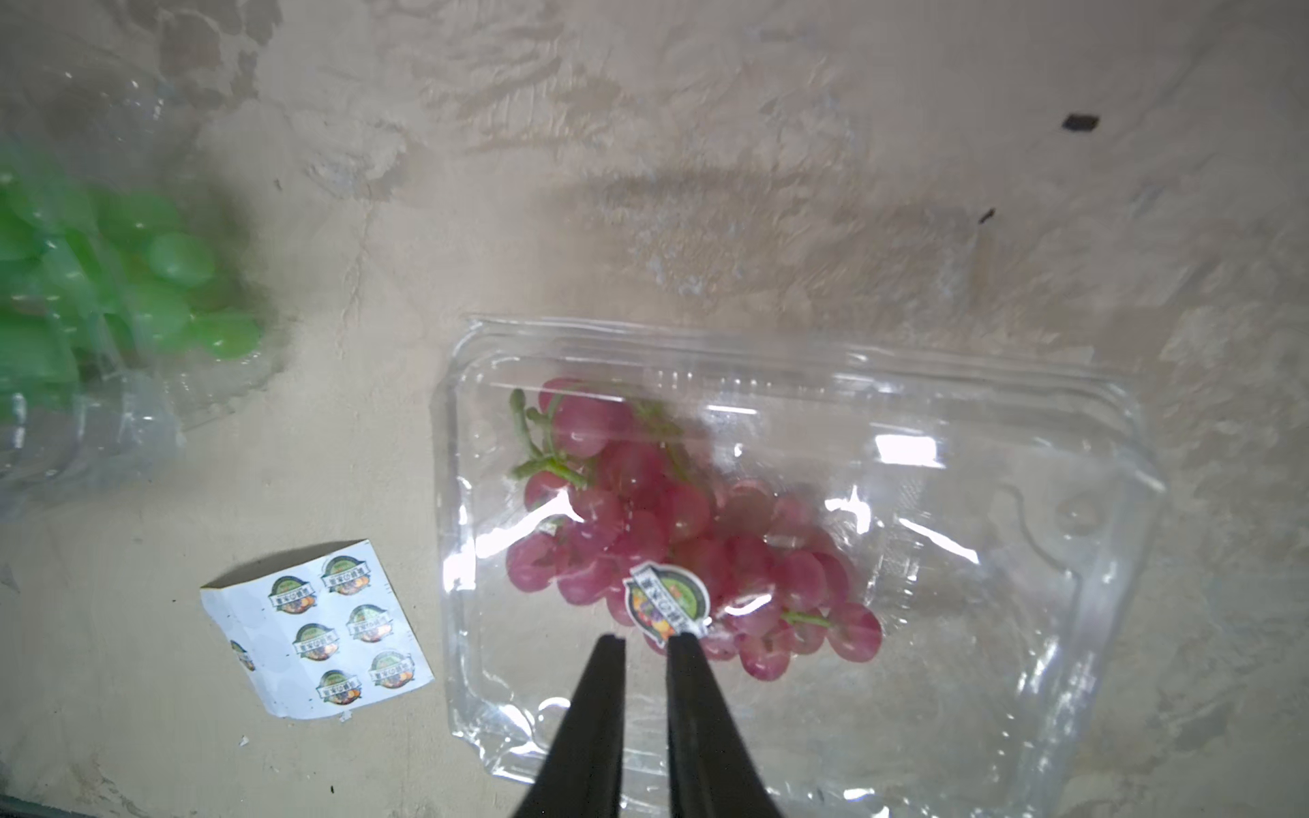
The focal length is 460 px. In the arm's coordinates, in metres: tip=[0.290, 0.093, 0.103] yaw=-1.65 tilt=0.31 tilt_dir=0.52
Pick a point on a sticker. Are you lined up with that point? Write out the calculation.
Sticker: at (667, 602)
Going straight down, the gripper lands at: (684, 516)
Offset right in the image ≈ -0.003 m
Offset up in the image ≈ -0.023 m
Image right, in the arm's axes = (cos(yaw), sin(yaw)) = (cos(-1.65), sin(-1.65)) = (-0.079, -0.997)
Image up, in the arm's axes = (-sin(yaw), cos(yaw)) = (0.997, -0.079)
Move = offset right × image right + offset up × image up = -0.003 × (-0.079, -0.997) + (-0.023) × (0.997, -0.079) = (-0.023, 0.005) m
Goal = tip + move = (0.290, 0.093) + (-0.023, 0.005) = (0.267, 0.098) m
Distance to move = √((-0.023)² + 0.005²) = 0.024 m
Lined up (within 0.02 m)? 0.024 ≥ 0.02, so no
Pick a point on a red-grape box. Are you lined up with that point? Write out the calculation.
Red-grape box: at (921, 530)
Going straight down, the gripper lands at: (684, 516)
Offset right in the image ≈ 0.087 m
Offset up in the image ≈ -0.009 m
Image right, in the arm's axes = (cos(yaw), sin(yaw)) = (cos(-1.65), sin(-1.65)) = (-0.079, -0.997)
Image up, in the arm's axes = (-sin(yaw), cos(yaw)) = (0.997, -0.079)
Move = offset right × image right + offset up × image up = 0.087 × (-0.079, -0.997) + (-0.009) × (0.997, -0.079) = (-0.016, -0.086) m
Goal = tip + move = (0.290, 0.093) + (-0.016, -0.086) = (0.274, 0.007) m
Distance to move = √((-0.016)² + (-0.086)²) = 0.087 m
Lined up (within 0.02 m)? 0.087 ≥ 0.02, so no
